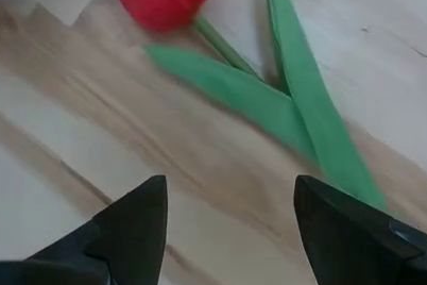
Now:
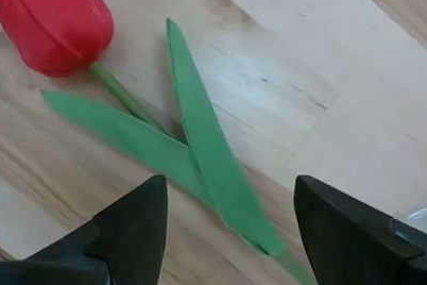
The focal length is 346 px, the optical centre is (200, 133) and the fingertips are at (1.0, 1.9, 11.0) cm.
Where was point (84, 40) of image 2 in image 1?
out of view
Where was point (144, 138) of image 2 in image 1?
[248, 91]
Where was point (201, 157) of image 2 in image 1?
[304, 110]
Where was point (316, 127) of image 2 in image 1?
[417, 78]
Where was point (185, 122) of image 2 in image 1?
[287, 74]
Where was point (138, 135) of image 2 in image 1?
[241, 88]
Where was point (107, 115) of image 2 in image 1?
[211, 67]
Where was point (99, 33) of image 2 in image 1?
out of view
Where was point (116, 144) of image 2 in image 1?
[218, 97]
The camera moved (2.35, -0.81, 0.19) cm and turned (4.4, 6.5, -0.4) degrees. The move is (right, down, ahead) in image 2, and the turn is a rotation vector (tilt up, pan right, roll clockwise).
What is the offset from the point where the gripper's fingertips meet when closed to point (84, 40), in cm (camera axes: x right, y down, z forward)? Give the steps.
Same point in image 1: out of view, so can't triangulate
Depth by eye ≈ 11.7 cm
Right of the camera = (x − centre x) × depth / focal length = (84 − 200) × 11.7 / 346 = -3.9 cm
Down from the camera = (y − centre y) × depth / focal length = (40 − 133) × 11.7 / 346 = -3.1 cm
From the fingertips = (right, down, depth) − fingertips = (-3.9, -3.1, 11.7) − (1.0, 1.9, 11.0) = (-4.9, -5.0, 0.7) cm
Would the fingertips close on that exact spot? no
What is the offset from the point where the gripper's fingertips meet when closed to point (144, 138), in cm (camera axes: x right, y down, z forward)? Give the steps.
Same point in image 1: (248, 91)
Lens distortion: small
Without the rotation = (248, 91) rotated by (-4.4, -6.5, 0.4) degrees = (208, 118)
Parallax in x = 208 − 144 = 64 px
Pixels from centre = 208 − 200 = 8 px
Depth = (focal length × move right − pixels from centre × move ahead) / parallax = (346 × 2.35 − 8 × 0.19) / 64 = (813.1 − 1.52) / 64 = 811.58 / 64 = 12.7 cm
Right of the camera = (x − centre x) × depth / focal length = (144 − 200) × 12.7 / 346 = -2.1 cm
Down from the camera = (y − centre y) × depth / focal length = (138 − 133) × 12.7 / 346 = 0.2 cm
From the fingertips = (right, down, depth) − fingertips = (-2.1, 0.2, 12.7) − (1.0, 1.9, 11.0) = (-3.1, -1.7, 1.7) cm
Would the fingertips close on that exact spot? no
